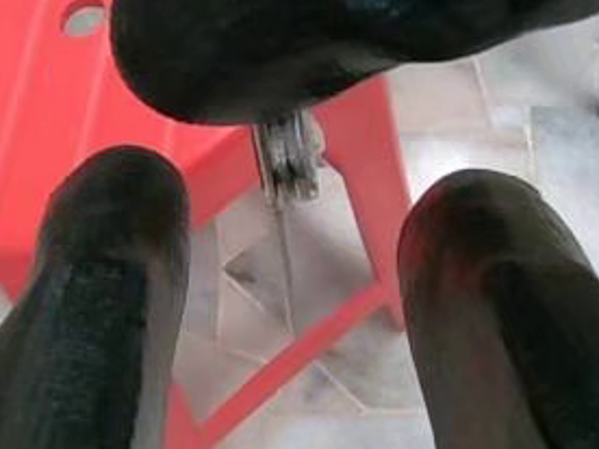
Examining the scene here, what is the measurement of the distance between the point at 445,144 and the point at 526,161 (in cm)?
8.7

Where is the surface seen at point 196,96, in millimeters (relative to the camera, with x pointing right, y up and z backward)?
(-10, 12, -84)

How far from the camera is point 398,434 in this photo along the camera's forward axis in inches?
33.44

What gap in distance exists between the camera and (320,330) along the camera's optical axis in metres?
0.781

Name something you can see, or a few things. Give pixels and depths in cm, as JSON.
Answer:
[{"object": "small silver metal keys", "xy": [287, 152], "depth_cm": 9.7}]

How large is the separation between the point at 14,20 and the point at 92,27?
5.3cm

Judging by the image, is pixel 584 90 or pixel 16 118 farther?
pixel 584 90

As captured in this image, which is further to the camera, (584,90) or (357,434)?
(584,90)

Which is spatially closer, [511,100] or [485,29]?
[485,29]

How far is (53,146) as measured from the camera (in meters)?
0.493

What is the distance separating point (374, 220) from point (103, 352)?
2.039 feet

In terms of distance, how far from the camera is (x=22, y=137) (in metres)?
0.497

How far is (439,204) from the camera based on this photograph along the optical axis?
9.6 cm

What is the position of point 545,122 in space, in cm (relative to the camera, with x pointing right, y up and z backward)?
(26.8, 11.4, -98.2)

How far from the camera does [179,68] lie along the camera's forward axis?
0.270 feet

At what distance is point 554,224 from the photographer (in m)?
0.090

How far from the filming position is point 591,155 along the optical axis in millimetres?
960
